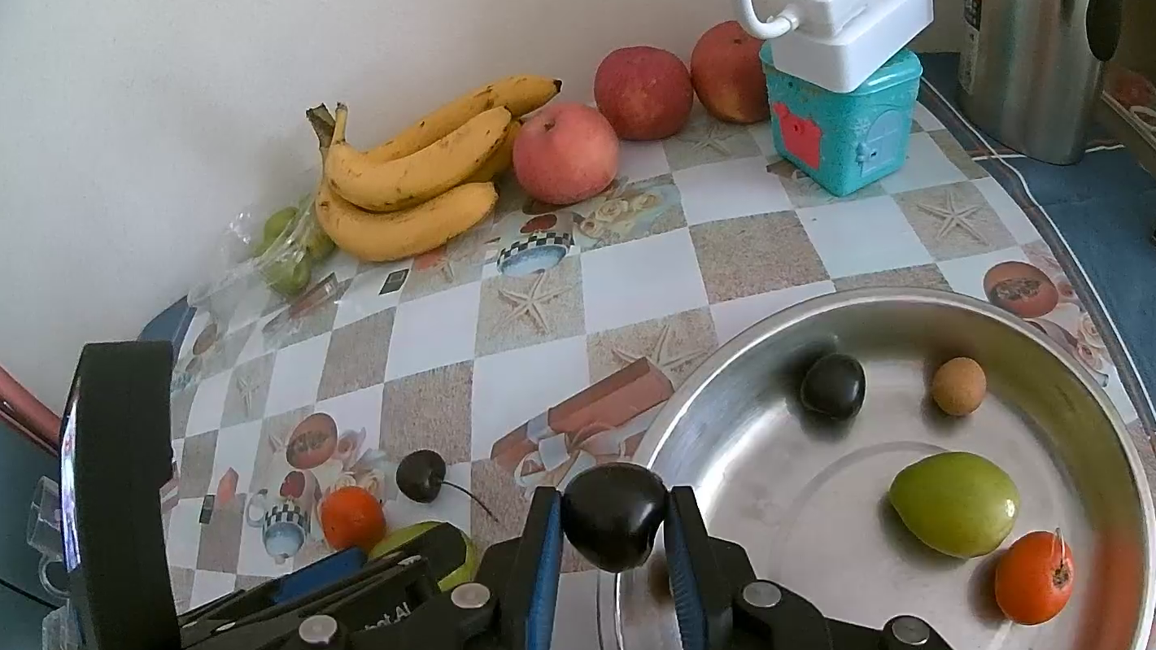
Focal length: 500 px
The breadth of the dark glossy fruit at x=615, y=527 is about 2.3 cm.
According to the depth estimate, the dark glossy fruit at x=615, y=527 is 10.8 cm from the camera.
